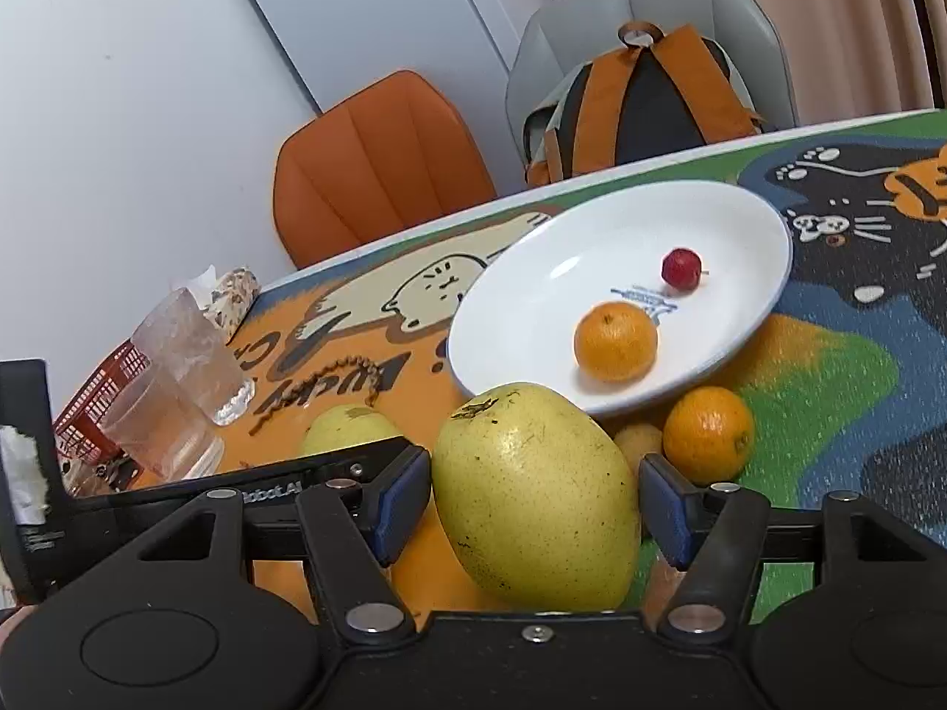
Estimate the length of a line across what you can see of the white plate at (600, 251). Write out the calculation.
True size: about 19.8 cm
Edges: (453, 374), (786, 228)
Size in pixels = sqrt((786 - 453)^2 + (374 - 228)^2) = 364 px
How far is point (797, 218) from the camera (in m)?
0.338
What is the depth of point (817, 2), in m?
1.127
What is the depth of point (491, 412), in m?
0.133
